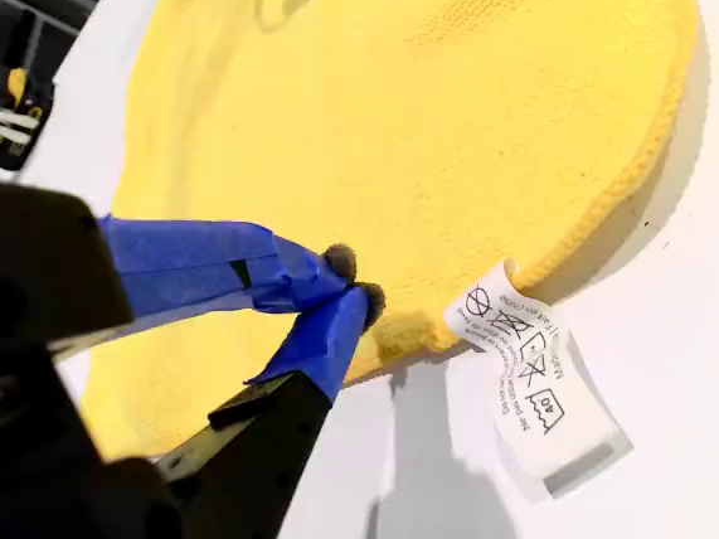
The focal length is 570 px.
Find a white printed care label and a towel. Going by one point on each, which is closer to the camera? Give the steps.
White printed care label: at (552, 419), depth ≈ 12.0 cm
Towel: at (443, 103), depth ≈ 17.5 cm
Compare the depths: 12.0 < 17.5
Closer to the camera: white printed care label
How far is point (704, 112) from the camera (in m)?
0.127
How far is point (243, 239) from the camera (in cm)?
10.1
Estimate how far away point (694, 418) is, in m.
0.112
